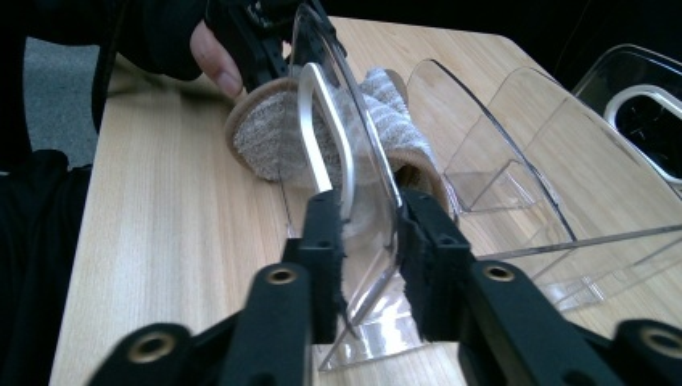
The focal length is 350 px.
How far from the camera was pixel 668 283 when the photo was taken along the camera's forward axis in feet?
0.999

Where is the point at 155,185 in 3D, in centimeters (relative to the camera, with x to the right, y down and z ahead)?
(-13.5, -0.5, 25.4)

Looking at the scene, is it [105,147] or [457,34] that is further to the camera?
[457,34]

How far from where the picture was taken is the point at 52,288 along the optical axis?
24.7 cm

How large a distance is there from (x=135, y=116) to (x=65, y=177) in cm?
10.3

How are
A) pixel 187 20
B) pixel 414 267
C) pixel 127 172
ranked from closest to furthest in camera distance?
1. pixel 414 267
2. pixel 187 20
3. pixel 127 172

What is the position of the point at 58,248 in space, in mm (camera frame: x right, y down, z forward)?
(-221, 44, 272)

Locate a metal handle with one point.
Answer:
(322, 121)

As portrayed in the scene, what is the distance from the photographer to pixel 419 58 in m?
0.484

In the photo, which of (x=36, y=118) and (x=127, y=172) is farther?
(x=36, y=118)

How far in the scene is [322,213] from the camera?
94mm

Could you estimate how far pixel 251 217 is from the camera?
0.253 metres

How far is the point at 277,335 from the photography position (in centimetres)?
5.4

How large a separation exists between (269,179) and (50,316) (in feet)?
0.571

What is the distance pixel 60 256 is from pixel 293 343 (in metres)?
0.300

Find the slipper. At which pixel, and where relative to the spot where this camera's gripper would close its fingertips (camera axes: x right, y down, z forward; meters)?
[264, 137], offset (-0.060, -0.044, 0.123)

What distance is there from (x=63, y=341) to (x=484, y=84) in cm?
50.7

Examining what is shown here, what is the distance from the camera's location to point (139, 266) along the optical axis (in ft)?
0.698

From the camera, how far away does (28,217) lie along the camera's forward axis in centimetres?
27.5
